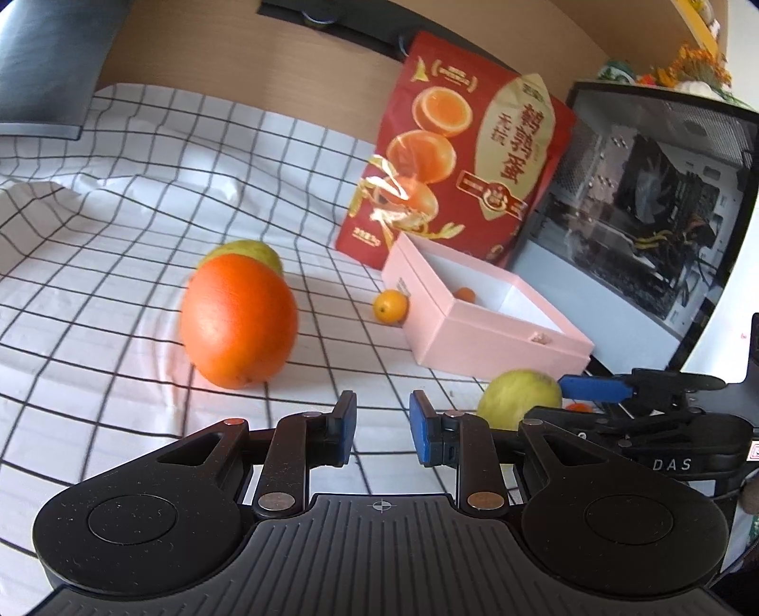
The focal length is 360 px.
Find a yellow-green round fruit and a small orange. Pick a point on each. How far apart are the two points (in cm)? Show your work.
Yellow-green round fruit: pixel (512, 392), depth ~ 20.3 cm
Small orange: pixel (391, 304), depth ~ 34.2 cm
Offset in the image plane ~ 9.0 cm
Depth offset = 34.2 - 20.3 = 13.9 cm
Total distance = sqrt(offset in the image plane**2 + depth offset**2) = sqrt(9.0**2 + 13.9**2) = 16.6 cm
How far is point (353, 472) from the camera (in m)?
0.178
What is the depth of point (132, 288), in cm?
23.4
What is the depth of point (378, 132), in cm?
44.0
